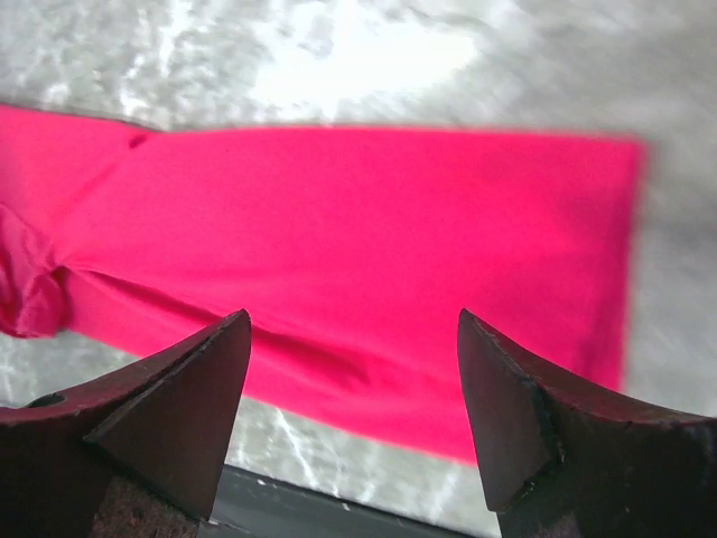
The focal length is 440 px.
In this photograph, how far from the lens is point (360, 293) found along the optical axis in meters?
0.245

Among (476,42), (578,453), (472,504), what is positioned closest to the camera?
(578,453)

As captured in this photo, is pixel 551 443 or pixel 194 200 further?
pixel 194 200

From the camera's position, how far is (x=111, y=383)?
0.085 meters

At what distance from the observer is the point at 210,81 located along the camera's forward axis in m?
0.244

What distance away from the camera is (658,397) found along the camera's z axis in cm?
20.1

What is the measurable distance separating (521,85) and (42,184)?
34.1 cm

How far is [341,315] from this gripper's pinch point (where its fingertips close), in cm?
10.6

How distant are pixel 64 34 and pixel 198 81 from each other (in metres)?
0.112

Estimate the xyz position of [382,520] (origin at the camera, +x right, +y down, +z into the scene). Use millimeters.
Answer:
(11, 181, 311)

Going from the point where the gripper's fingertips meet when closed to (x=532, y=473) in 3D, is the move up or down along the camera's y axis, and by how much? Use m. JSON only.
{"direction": "down", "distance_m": 0.019}

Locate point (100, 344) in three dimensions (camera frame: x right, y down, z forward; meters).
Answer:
(-0.240, 0.070, 0.392)

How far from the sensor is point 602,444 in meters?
0.055

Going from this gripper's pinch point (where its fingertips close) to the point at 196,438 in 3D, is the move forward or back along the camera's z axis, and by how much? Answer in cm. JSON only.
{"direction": "back", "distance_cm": 4.6}

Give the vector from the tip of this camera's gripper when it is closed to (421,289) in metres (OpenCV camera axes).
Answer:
(0.034, -0.006, 0.080)

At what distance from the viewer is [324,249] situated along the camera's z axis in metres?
0.247

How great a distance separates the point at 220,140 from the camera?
9.94 inches

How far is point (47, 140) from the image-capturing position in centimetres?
31.3

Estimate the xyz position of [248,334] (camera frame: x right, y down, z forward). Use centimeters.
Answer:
(-3.9, 2.2, 14.4)

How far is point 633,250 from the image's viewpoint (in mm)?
184

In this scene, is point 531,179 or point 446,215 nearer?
point 531,179

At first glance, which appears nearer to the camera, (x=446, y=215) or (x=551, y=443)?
(x=551, y=443)

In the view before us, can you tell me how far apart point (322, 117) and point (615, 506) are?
0.205 meters

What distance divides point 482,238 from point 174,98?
196mm

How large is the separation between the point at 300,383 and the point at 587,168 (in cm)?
20.3

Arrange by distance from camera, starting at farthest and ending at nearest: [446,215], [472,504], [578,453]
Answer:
[472,504], [446,215], [578,453]

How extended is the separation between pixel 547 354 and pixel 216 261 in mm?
204
